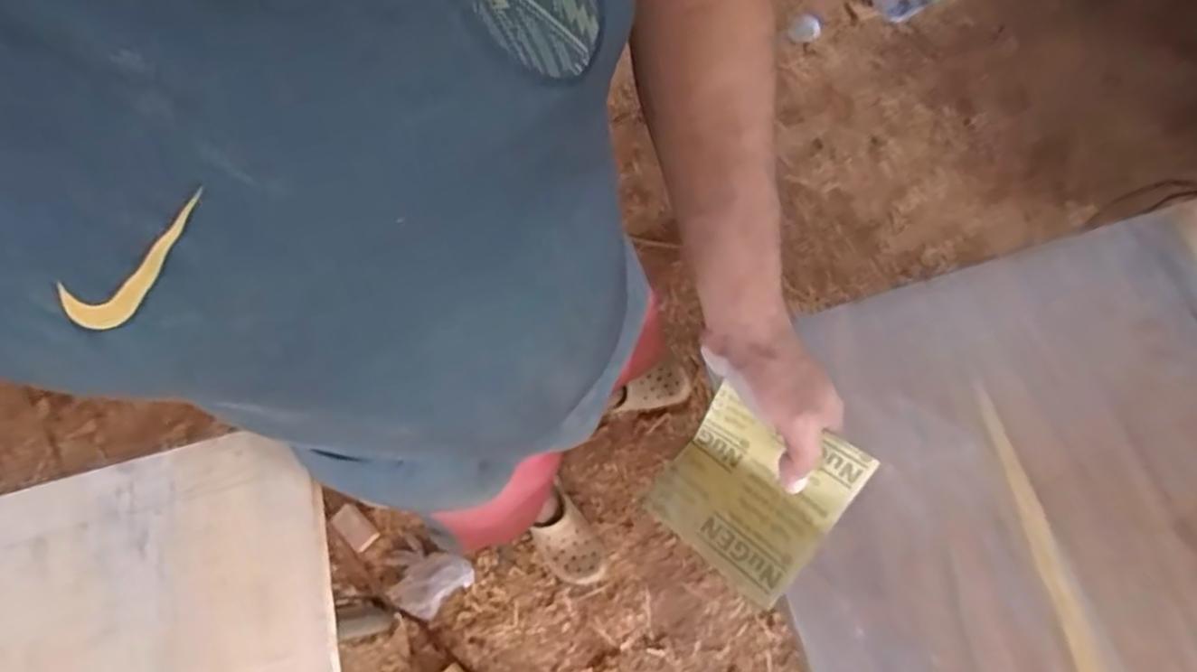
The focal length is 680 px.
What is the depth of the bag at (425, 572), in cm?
138.2
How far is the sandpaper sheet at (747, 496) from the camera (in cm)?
47.2
